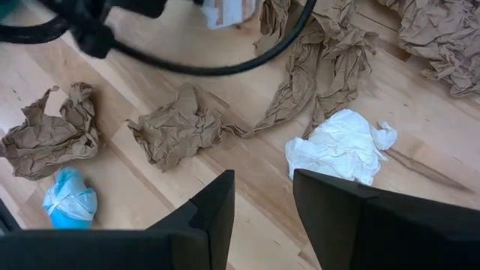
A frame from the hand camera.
Prompt: Would a small leftward shift of the gripper, as seen by the wrist camera, take it toward or away from the white paper wad?
Response: away from

Prompt: If something struck the white paper wad on its left as seen in the photo, would the white paper wad move toward the middle or the edge of the frame?
Response: the edge

